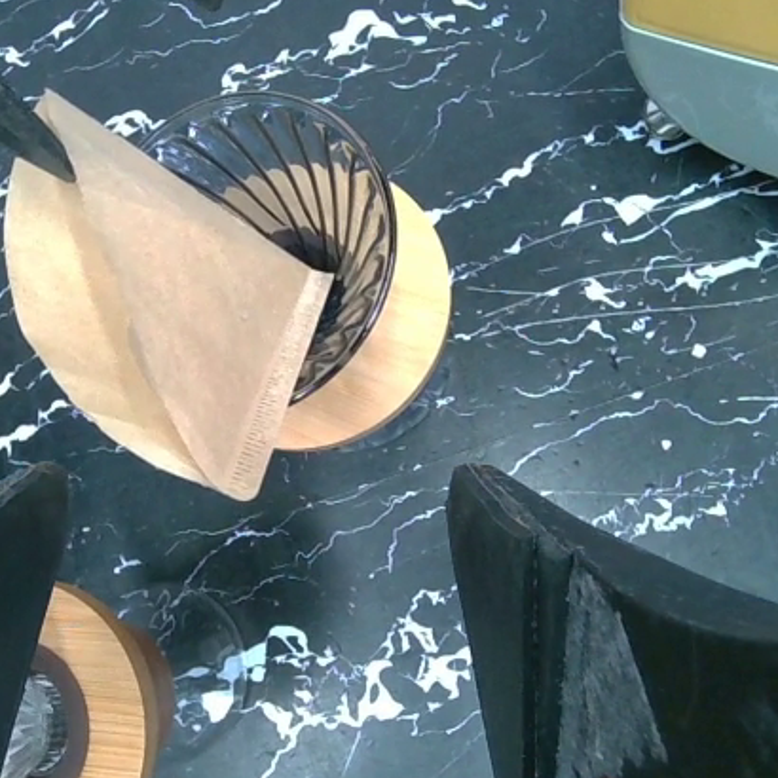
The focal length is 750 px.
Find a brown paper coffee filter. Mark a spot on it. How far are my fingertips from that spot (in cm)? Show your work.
Where the fingertips would meet: at (256, 476), depth ≈ 14.9 cm
Brown paper coffee filter: at (171, 319), depth ≈ 21.0 cm
Forward = object depth − fingertip depth = 21.0 − 14.9 = 6.1 cm
Right of the fingertips ≈ -2.7 cm
Down from the fingertips ≈ -3.7 cm
Straight-line distance = √(forward² + right² + down²) = √(6.1² + (-2.7)² + (-3.7)²) = 7.6 cm
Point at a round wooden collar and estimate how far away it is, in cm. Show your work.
Pixel: (395, 361)
Edge pixels: (334, 446), (435, 231)
Size in the image = √((435 − 334)² + (446 − 231)²) = 238 px
True size ≈ 9.2 cm
Depth = focal length × true size ÷ size in the image = 750 × 9.2 ÷ 238 = 29.0 cm
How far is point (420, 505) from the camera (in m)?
0.376
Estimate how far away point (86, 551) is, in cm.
41.3
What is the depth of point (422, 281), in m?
0.286
